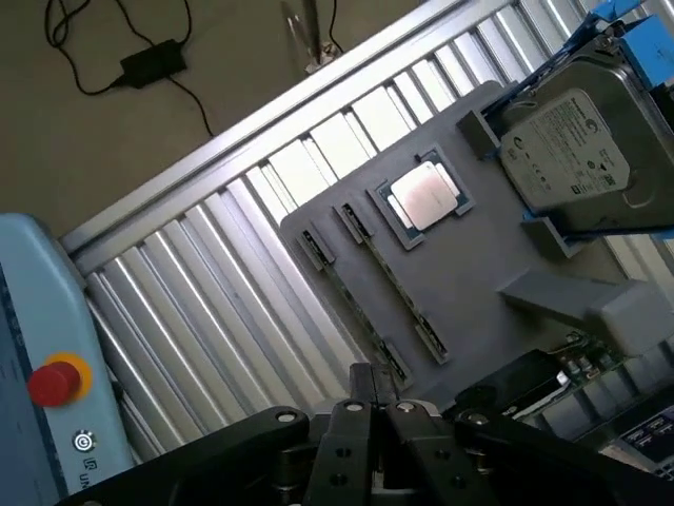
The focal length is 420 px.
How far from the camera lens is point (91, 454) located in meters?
0.301

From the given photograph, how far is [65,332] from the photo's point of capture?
295 mm

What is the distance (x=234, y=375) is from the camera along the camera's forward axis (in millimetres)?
341

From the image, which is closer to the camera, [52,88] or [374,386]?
[374,386]

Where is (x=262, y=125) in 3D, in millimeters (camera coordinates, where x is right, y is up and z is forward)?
(-59, 106, 332)

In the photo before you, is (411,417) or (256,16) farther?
(256,16)

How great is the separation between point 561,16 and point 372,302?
27.7 centimetres

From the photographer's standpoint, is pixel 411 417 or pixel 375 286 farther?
pixel 375 286

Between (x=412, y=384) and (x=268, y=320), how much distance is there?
127mm

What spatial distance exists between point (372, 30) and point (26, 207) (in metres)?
1.132

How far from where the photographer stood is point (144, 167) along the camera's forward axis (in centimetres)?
119.2

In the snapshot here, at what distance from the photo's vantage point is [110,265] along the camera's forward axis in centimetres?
33.8

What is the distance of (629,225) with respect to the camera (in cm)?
23.2

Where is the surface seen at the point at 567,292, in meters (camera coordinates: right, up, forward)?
(0.139, -0.021, 0.247)

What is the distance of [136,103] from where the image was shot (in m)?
1.185

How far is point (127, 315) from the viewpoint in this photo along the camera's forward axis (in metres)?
0.341

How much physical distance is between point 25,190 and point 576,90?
144.2 cm

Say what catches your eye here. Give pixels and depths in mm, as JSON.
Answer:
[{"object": "ram", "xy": [403, 294], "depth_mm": 321}, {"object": "grey holder block", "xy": [463, 274], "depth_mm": 328}, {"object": "red button", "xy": [53, 383], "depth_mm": 278}, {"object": "processor chip", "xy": [423, 194], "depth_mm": 312}, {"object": "hard drive", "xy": [574, 148], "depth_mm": 233}]
